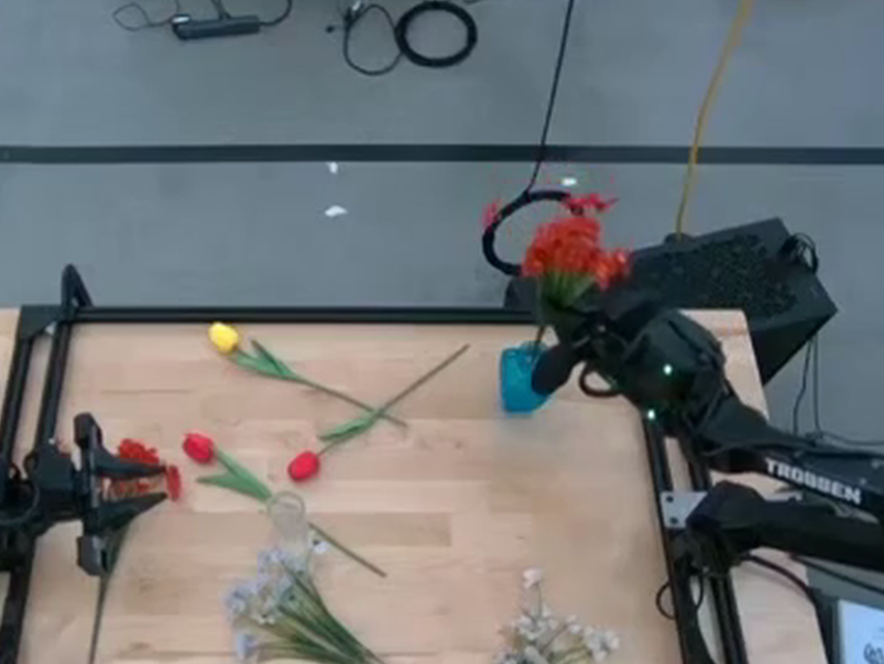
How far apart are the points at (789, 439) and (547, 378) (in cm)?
24.6
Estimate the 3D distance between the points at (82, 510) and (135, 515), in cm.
5.9
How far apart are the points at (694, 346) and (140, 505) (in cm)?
60.5
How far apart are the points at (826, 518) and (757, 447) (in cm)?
12.2
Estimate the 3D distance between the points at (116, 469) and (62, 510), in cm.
7.5
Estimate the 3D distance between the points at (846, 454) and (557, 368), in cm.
28.5
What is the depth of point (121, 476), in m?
0.905
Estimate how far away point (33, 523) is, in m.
0.864
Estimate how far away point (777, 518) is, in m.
0.856
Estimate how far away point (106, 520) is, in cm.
84.6
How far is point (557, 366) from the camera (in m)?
0.861
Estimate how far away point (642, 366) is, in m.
0.857
